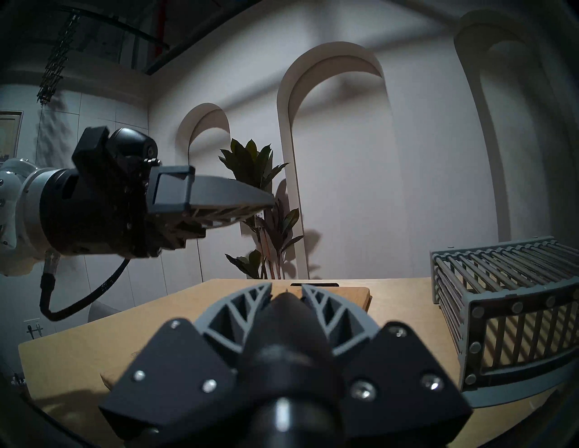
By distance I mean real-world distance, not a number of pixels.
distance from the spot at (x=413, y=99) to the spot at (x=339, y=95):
0.6 meters
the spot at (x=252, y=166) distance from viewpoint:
1.5 meters
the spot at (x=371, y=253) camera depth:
1.6 meters
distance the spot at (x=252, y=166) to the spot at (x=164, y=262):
1.7 meters
